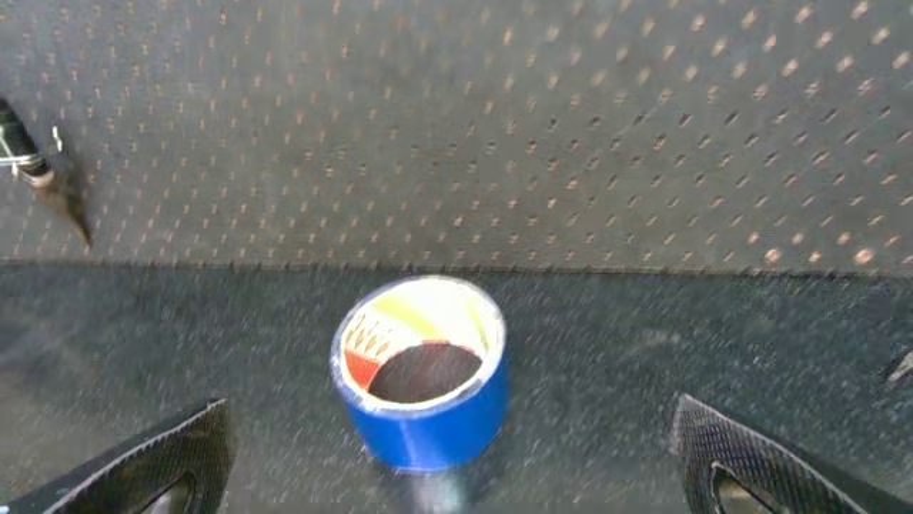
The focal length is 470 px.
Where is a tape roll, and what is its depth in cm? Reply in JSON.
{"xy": [417, 354], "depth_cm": 28.2}
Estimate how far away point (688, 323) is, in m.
0.28
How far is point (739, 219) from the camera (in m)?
0.29
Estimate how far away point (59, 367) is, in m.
0.32
